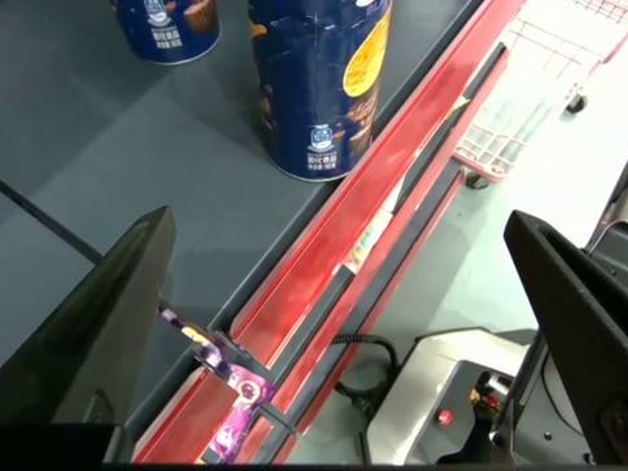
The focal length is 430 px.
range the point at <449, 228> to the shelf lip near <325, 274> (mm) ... 1100
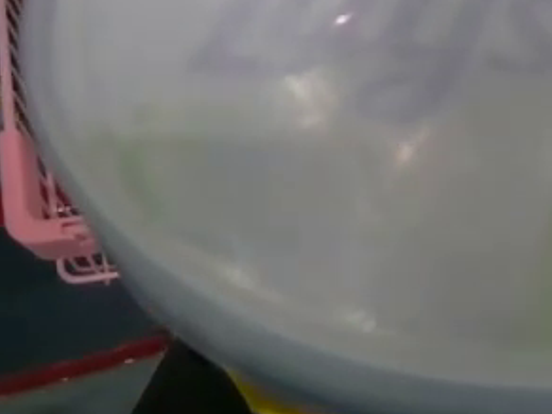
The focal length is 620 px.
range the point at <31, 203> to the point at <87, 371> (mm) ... 656
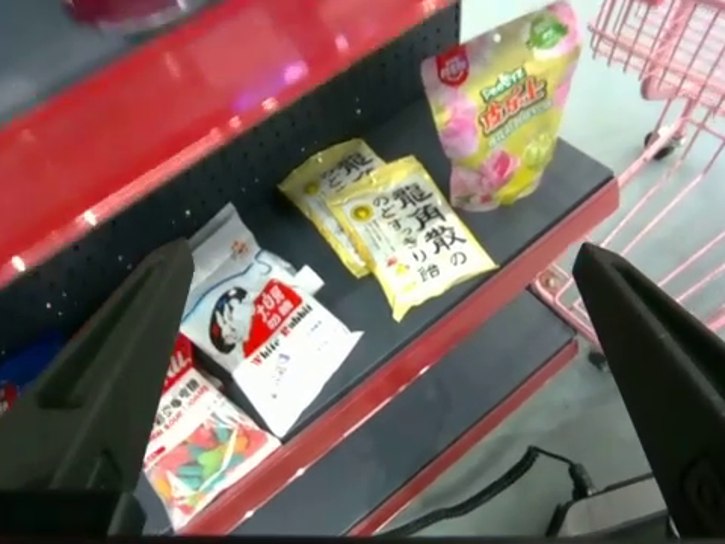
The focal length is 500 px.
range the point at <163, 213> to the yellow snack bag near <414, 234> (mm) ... 301
